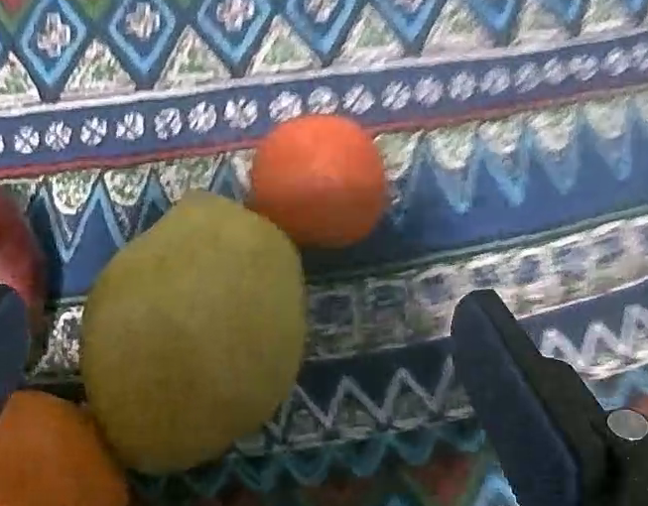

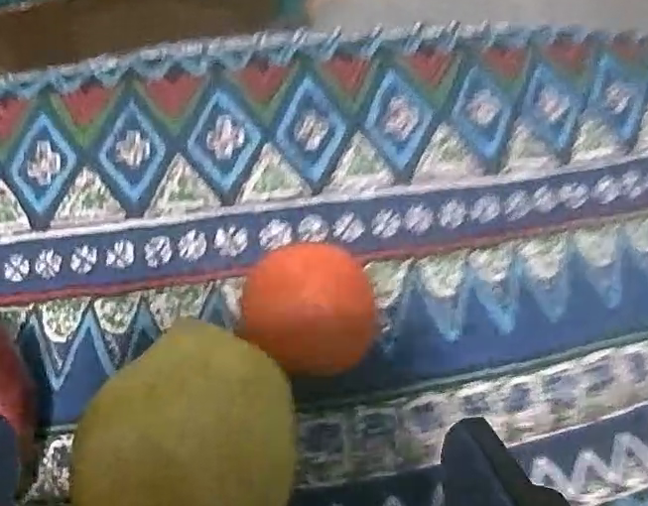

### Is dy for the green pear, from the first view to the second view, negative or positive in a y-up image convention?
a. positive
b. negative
b

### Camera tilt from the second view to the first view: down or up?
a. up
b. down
b

